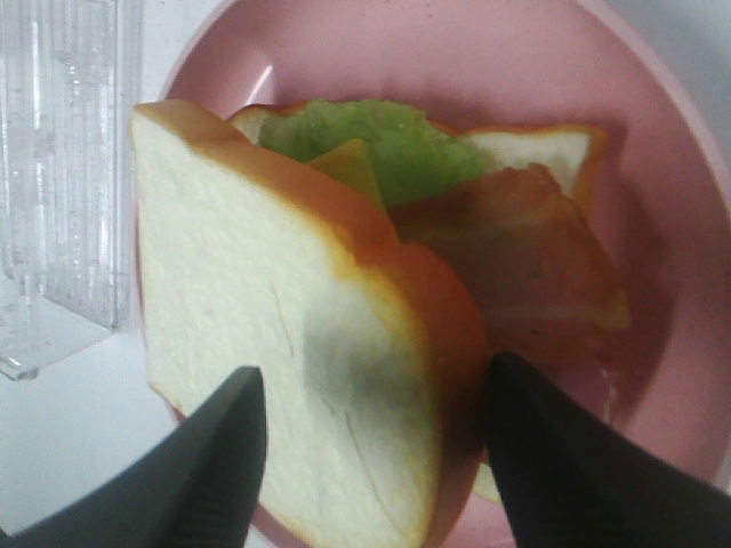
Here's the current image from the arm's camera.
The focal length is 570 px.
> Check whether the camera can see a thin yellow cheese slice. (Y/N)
Y
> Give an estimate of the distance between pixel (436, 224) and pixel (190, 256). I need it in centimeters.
6.4cm
